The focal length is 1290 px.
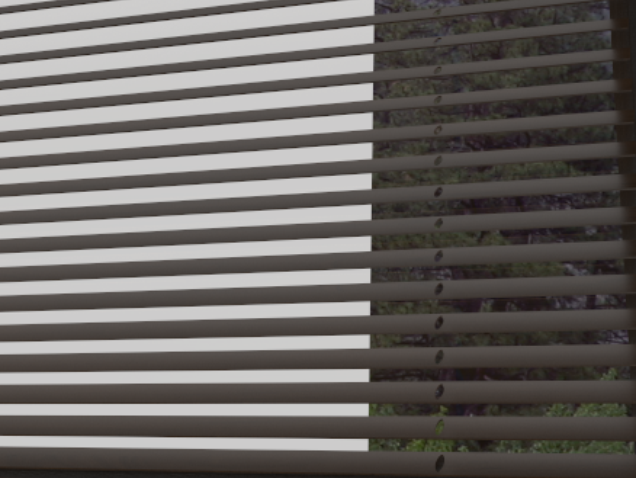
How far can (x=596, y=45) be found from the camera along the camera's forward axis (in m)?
1.44

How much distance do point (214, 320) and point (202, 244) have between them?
0.12m

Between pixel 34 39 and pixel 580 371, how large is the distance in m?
0.80

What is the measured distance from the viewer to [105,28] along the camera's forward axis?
1622 mm

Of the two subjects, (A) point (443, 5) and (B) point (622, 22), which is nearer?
(B) point (622, 22)

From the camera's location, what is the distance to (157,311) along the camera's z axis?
1.49 m

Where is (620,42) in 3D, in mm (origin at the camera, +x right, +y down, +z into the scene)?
(325, -212, 1413)

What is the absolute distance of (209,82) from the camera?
156 cm

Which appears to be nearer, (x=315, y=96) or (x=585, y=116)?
(x=585, y=116)

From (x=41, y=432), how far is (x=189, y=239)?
27cm

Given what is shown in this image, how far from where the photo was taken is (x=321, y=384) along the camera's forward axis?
136 centimetres

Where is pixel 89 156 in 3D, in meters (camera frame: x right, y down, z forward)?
(-0.27, -0.10, 1.51)

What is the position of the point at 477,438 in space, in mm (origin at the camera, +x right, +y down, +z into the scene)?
(152, 191, 1279)

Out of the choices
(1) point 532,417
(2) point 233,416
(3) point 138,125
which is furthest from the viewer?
(3) point 138,125

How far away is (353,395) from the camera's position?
1333 mm

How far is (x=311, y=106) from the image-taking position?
1456 millimetres

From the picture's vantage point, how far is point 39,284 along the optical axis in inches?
60.7

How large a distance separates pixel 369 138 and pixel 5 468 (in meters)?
0.56

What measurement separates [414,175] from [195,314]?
295 millimetres

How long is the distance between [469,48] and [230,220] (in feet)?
1.11

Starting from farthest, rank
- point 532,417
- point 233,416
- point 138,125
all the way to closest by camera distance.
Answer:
1. point 138,125
2. point 233,416
3. point 532,417

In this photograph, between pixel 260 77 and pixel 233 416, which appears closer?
pixel 233 416

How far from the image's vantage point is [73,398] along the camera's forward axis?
1413 mm
